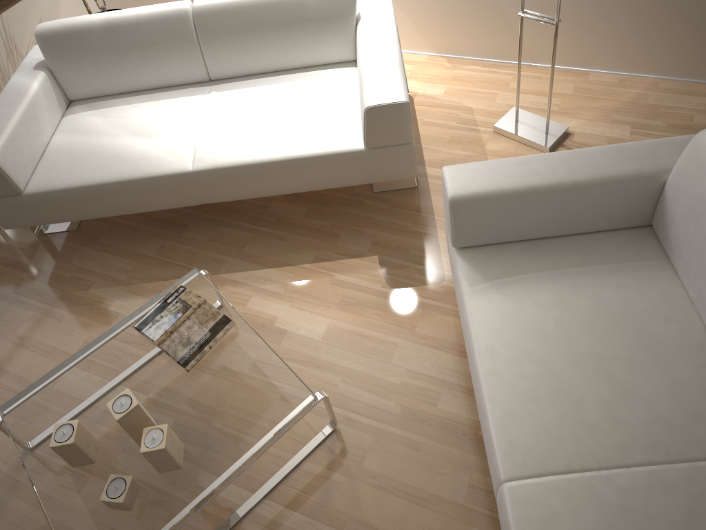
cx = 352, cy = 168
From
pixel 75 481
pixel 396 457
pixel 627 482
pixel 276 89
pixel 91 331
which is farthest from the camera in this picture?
pixel 276 89

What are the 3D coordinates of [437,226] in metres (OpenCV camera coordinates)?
(0.35, 0.24, 2.49)

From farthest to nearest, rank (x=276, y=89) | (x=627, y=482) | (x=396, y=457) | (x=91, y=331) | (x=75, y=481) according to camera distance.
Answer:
(x=276, y=89), (x=91, y=331), (x=396, y=457), (x=75, y=481), (x=627, y=482)

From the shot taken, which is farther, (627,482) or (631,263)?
(631,263)

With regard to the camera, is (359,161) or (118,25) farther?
(118,25)

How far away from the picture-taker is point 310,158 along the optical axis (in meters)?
2.35

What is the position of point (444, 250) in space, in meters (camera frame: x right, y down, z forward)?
(0.36, 0.32, 2.39)

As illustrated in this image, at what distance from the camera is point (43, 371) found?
2.24 meters

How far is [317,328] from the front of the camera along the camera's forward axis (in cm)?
221

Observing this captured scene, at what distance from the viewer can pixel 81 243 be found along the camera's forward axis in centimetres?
271

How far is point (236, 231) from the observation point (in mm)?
2627

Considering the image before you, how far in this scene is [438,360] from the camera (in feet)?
6.72

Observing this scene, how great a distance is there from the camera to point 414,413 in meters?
1.93

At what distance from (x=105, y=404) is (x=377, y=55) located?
5.12 feet

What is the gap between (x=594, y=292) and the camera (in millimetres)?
1696

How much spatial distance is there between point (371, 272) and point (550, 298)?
0.82m

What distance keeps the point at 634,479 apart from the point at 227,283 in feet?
5.20

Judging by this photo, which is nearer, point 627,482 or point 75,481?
point 627,482

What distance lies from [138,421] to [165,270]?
37.0 inches

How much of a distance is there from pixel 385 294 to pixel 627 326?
91 centimetres

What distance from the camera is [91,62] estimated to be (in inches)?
108

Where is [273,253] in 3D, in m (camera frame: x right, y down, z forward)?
(-0.33, 0.35, 2.50)

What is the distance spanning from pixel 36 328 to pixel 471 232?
176cm
